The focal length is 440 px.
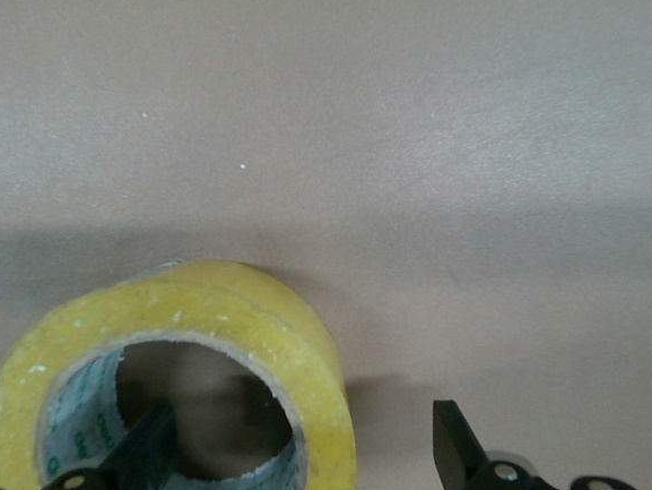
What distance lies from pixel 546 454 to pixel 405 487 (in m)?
0.06

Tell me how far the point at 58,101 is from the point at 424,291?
15.3 cm

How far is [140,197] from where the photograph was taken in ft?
0.54

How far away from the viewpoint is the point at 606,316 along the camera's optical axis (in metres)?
0.17

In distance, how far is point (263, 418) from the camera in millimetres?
173

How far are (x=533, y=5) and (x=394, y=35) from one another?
0.05m

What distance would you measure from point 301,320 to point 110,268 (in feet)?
0.26

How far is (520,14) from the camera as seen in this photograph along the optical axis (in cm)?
16.1

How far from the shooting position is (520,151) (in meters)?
0.17

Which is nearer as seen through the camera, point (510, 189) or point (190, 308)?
point (190, 308)

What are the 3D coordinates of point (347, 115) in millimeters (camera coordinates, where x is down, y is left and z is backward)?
(-48, -8, -163)

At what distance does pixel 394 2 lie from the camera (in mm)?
160

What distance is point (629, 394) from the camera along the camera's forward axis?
176 mm

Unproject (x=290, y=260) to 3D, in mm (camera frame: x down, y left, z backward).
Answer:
(6, 13, -168)

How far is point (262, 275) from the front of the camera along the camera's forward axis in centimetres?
16.3

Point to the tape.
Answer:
(242, 318)

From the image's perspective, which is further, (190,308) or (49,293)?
(49,293)

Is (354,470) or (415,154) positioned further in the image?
(415,154)
